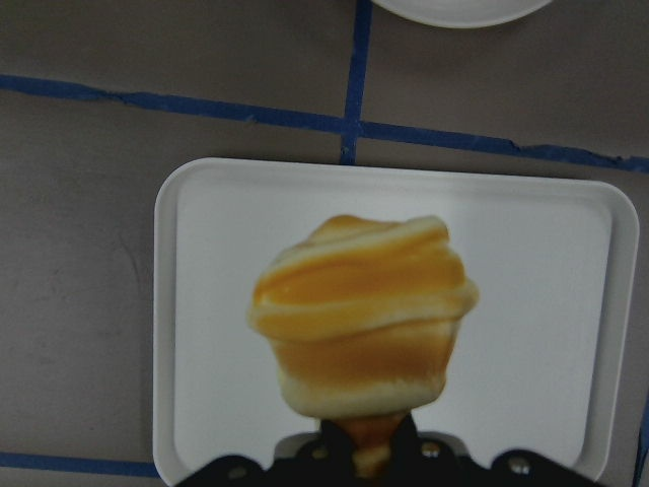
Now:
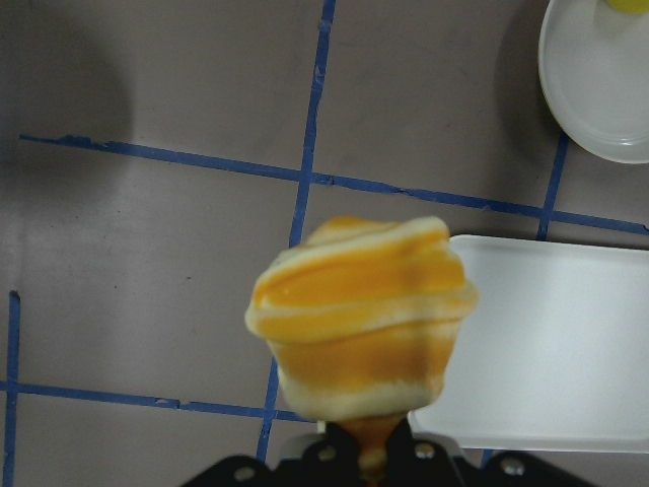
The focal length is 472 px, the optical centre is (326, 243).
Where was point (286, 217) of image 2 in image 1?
out of view
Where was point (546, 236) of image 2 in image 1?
[354, 160]
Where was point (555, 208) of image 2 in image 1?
[363, 117]
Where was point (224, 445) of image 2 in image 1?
out of view
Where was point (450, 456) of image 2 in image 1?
on the gripper
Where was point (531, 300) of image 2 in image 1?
hidden
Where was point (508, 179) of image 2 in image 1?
[281, 72]
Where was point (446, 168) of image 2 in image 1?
[179, 58]
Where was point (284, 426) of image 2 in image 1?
out of view
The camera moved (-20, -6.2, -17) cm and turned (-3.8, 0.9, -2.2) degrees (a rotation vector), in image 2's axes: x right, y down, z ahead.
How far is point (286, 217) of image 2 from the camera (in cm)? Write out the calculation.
Same point in image 1: out of view, so can't triangulate
Estimated depth ≈ 43.8 cm
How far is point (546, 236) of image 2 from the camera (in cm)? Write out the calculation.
Same point in image 1: (354, 160)
Lens distortion: small
Corrected for the turn = (354, 160) rotated by (3.8, -0.9, 2.2) degrees = (351, 128)
Disparity in x = 351 − 546 = -195 px
Pixels from centre = 351 − 326 = 25 px
Depth = (focal length × move right − pixels from centre × move ahead) ÷ disparity = (472 × (-20) − 25 × (-17)) ÷ (-195) = (-9440 − (-425)) ÷ (-195) = -9015 ÷ (-195) = 46.2 cm
